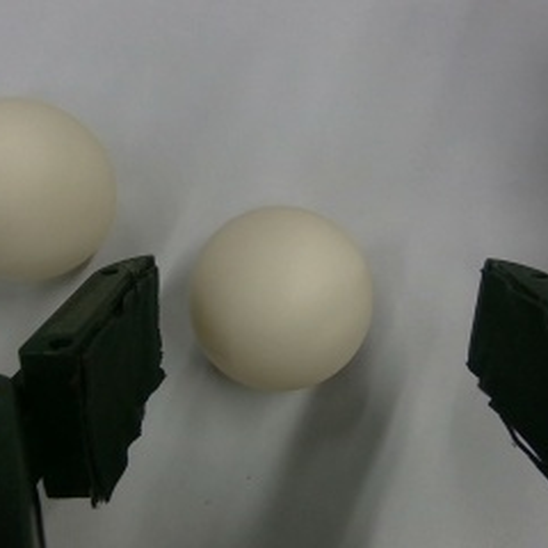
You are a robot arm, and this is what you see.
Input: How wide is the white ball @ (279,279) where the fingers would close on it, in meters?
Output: 0.037 m
